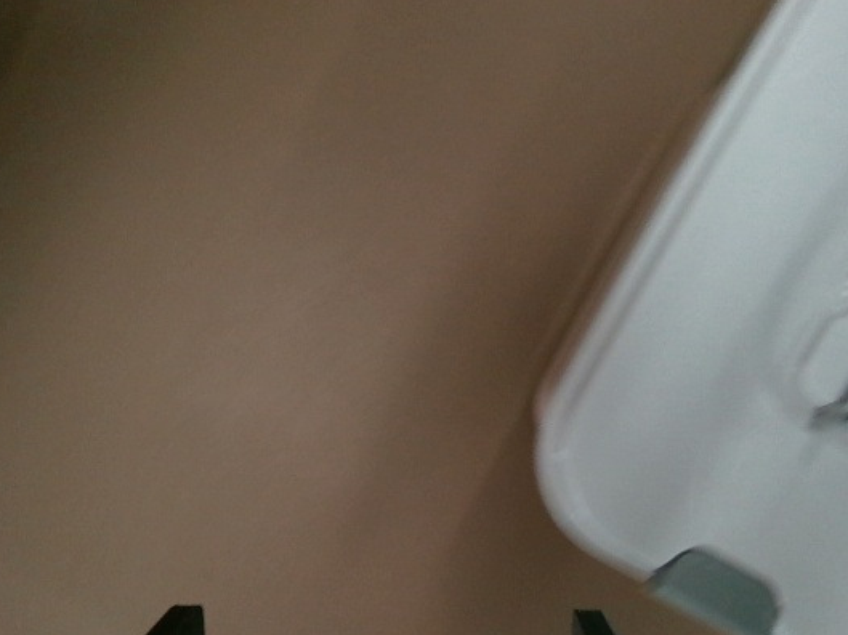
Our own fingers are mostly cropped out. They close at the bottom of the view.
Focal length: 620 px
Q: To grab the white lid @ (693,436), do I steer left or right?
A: Right
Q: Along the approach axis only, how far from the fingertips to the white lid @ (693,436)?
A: 0.131m
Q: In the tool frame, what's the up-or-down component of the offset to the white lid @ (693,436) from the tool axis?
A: Up by 0.028m
